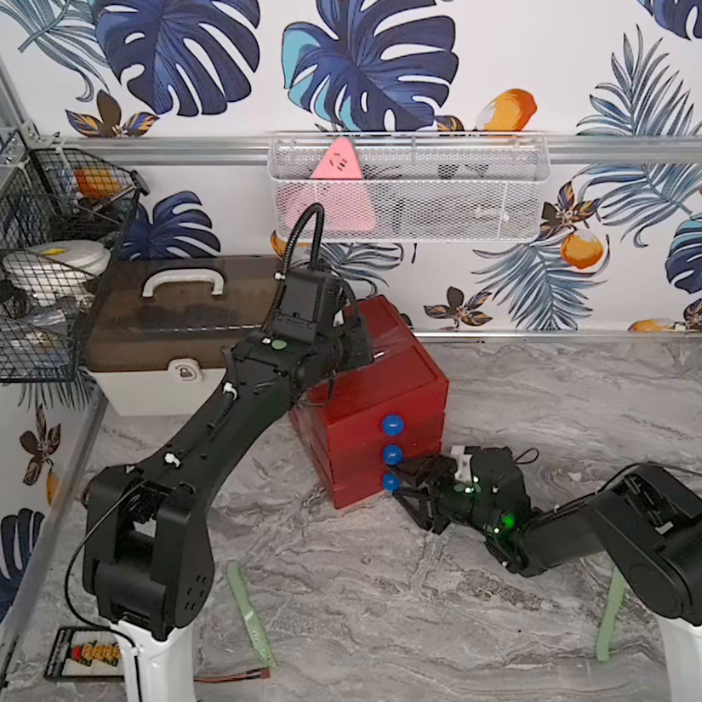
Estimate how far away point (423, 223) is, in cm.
91.5
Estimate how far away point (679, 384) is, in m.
1.177
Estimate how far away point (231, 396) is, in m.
0.597
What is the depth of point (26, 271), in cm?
80.9
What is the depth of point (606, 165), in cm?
99.6
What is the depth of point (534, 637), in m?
0.876
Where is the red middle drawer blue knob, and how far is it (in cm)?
(401, 446), 92.7 cm
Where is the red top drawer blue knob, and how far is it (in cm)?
(398, 419), 87.1 cm
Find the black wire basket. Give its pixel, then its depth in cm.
(14, 293), 84.8 cm
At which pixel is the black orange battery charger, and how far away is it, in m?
(74, 656), 0.842 m
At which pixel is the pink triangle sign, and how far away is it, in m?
(340, 165), 0.901 m
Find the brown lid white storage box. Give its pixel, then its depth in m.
(162, 337), 0.989 m
